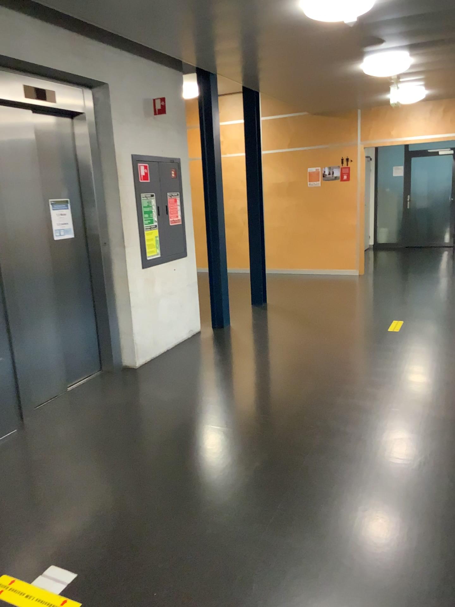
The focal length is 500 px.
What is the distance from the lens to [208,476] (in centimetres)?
261

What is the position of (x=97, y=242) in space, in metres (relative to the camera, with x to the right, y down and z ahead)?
(-1.07, -0.45, 4.15)

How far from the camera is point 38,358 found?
3.58 metres

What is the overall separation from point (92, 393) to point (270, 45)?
9.91 feet

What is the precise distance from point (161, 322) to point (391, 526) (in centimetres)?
302

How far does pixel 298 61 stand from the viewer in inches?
176

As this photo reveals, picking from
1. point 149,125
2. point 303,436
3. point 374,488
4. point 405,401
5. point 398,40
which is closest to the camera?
point 374,488

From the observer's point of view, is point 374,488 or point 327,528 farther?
point 374,488

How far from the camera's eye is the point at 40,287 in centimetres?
362

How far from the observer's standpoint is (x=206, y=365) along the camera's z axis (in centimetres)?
436

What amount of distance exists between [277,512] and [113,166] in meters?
2.92

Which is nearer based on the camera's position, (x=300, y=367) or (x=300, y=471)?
(x=300, y=471)

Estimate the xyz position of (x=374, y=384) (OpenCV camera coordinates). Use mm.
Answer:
(1090, 643, 3707)

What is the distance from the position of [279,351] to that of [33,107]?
2763 millimetres

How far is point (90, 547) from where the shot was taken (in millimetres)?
2131

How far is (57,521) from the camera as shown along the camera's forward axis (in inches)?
90.9

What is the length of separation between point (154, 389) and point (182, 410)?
50 cm

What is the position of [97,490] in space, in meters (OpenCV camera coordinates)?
(-0.65, 0.98, 2.53)

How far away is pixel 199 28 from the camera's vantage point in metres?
3.45

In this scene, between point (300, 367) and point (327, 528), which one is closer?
point (327, 528)

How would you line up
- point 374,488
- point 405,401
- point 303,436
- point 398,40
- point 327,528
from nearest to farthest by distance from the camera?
1. point 327,528
2. point 374,488
3. point 303,436
4. point 405,401
5. point 398,40

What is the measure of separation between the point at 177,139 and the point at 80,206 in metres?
1.40

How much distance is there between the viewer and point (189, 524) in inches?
88.4
